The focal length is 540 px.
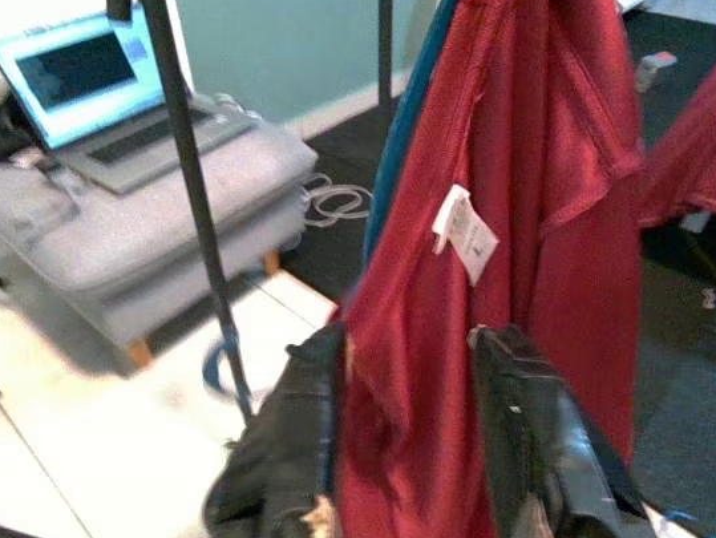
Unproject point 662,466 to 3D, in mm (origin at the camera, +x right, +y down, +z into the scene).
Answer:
(511, 333, 896)

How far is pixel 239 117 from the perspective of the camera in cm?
108.6

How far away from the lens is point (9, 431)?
984 mm

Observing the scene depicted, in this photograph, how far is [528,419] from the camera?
7.4cm

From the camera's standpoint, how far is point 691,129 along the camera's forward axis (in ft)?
3.765

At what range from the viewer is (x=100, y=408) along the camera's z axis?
1005mm

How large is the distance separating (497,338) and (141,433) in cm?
100.0

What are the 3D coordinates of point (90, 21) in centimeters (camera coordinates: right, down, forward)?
(-49.3, -45.6, 99.7)

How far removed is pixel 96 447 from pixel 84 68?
0.696m

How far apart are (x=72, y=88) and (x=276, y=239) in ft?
1.563

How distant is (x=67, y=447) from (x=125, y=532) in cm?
21.6

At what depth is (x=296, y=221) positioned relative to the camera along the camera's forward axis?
3.853ft

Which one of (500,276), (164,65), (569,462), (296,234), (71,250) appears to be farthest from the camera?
(296,234)

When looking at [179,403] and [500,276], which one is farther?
[179,403]

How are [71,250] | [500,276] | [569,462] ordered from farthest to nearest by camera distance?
[71,250] → [500,276] → [569,462]

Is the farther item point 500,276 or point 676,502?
point 676,502

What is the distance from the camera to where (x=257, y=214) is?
41.27 inches

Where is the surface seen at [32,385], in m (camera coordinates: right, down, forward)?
(-0.645, 0.232, 1.058)

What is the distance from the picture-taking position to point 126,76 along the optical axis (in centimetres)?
106.7

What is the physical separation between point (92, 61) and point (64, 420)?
0.674 meters

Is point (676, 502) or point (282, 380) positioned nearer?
point (282, 380)

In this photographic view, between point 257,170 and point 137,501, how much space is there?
598 mm

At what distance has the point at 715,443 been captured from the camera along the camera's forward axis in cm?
91.9
